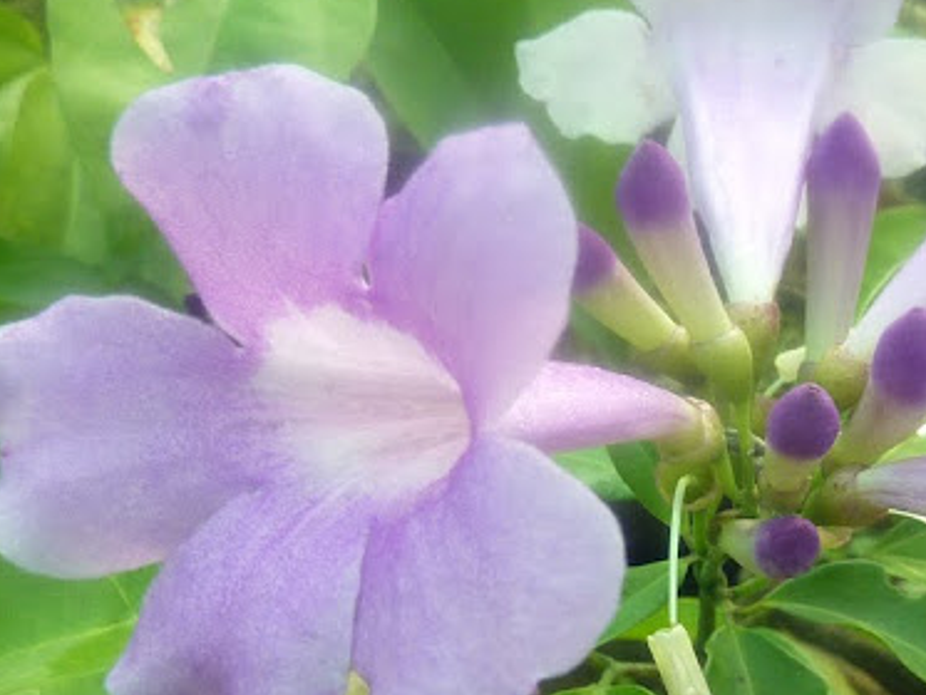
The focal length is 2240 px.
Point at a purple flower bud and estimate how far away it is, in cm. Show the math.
Location: (671, 242)
Edges: (636, 147), (748, 363)
Span in pixels = √((748 - 636)² + (363 - 147)²) = 243 px
Real span ≈ 2.3 cm
Distance = focal length × real span / span in pixels = 2240 × 2.3 / 243 = 21.2 cm
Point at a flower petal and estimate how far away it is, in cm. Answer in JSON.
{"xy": [482, 591], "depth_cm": 16.4}
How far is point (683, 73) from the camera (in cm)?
21.9
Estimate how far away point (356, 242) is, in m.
0.18
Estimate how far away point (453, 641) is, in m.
0.17
